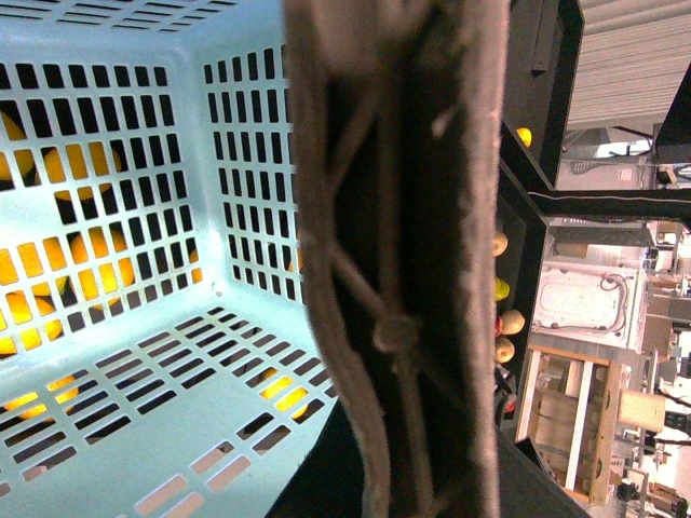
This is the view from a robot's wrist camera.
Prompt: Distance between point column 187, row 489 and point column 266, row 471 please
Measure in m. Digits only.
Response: 0.040

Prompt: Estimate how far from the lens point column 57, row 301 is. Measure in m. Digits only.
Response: 0.273

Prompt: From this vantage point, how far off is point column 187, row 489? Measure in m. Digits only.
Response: 0.219

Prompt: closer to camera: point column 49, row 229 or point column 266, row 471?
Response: point column 266, row 471

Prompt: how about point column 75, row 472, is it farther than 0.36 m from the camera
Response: no

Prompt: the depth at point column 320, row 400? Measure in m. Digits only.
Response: 0.279

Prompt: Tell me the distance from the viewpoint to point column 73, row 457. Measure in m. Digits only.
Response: 0.235

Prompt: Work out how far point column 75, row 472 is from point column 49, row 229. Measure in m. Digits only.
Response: 0.146

